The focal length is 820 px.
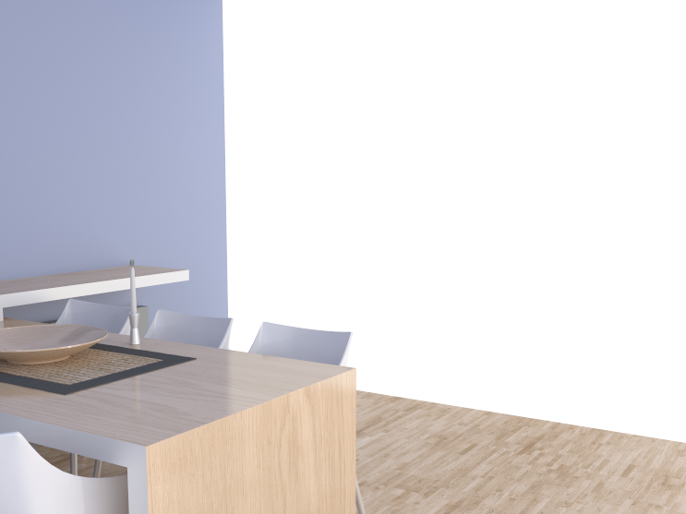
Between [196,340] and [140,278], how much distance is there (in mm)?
1036

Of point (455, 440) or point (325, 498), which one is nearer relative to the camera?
point (325, 498)

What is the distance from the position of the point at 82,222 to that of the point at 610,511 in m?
3.23

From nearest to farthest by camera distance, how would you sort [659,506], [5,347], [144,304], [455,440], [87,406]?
[87,406] → [5,347] → [659,506] → [455,440] → [144,304]

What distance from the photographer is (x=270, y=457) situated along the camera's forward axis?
2.48m

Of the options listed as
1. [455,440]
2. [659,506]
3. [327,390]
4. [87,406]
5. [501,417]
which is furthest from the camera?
[501,417]

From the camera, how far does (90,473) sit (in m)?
3.84

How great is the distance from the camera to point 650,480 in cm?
372

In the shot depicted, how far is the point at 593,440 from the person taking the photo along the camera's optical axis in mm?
4296

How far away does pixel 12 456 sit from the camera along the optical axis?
193 cm

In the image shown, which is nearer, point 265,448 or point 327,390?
point 265,448

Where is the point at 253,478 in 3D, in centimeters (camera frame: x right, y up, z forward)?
(-27, -66, 241)

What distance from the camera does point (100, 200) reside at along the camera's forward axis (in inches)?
191

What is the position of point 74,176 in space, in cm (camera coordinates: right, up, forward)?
(-152, 45, 470)

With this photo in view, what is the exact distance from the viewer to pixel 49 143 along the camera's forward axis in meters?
4.55

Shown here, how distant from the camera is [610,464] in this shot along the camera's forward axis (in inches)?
155

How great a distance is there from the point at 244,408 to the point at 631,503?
1.97 metres

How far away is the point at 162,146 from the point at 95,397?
301 centimetres

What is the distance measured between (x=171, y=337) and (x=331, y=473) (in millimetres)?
1226

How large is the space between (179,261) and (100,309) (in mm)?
1486

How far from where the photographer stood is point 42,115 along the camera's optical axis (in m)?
4.51

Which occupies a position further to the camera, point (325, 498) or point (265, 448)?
point (325, 498)

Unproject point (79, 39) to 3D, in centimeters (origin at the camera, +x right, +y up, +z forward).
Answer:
(-147, 122, 470)
